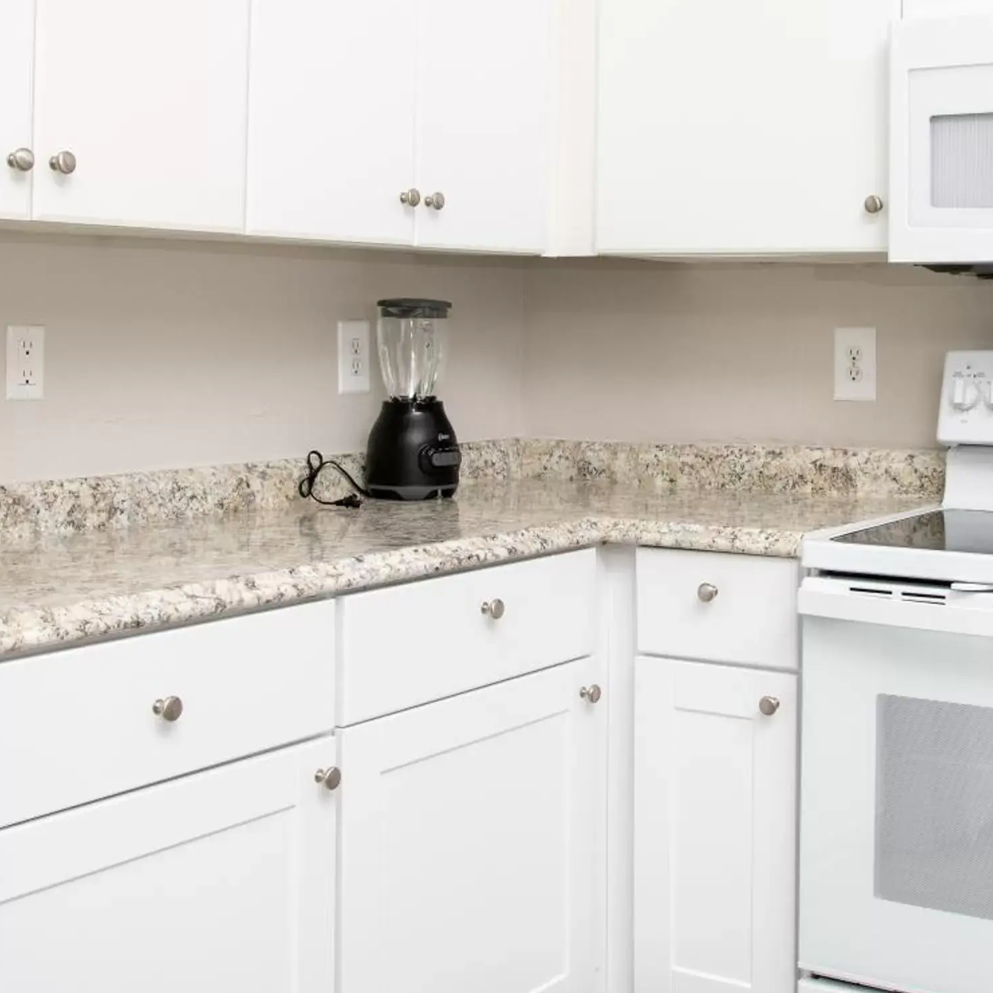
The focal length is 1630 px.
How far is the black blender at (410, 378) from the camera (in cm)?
266.8
